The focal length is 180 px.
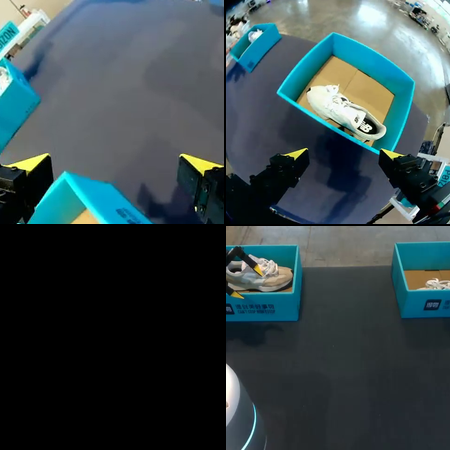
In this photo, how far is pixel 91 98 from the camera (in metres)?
0.501

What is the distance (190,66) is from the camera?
0.397 meters

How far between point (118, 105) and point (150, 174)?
193 mm

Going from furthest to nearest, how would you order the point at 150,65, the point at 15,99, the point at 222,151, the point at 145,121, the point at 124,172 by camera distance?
the point at 15,99, the point at 150,65, the point at 145,121, the point at 124,172, the point at 222,151

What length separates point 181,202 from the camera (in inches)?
10.76

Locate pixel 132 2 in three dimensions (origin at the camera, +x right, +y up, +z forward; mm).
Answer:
(94, 497, 685)

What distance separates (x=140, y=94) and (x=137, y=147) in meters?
0.135

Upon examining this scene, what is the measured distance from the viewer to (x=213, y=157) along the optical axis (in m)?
0.283

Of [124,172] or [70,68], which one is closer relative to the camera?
[124,172]

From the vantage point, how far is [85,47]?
0.650m

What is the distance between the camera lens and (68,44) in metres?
0.734

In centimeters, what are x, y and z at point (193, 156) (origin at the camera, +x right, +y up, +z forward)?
(15.4, -8.8, 30.4)

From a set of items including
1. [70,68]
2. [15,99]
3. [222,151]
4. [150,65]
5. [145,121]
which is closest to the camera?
[222,151]

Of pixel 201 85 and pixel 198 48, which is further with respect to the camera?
pixel 198 48

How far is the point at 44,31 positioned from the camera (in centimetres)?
100.9

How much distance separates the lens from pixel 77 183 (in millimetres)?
236

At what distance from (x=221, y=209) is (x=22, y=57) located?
1.134 metres

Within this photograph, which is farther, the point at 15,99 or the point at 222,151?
the point at 15,99

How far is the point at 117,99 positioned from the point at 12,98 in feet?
1.179

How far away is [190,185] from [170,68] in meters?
0.378

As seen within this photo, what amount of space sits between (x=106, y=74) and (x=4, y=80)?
458 mm

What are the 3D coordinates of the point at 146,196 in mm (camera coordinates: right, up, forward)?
(64, -165, 310)

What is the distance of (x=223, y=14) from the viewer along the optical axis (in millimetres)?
415
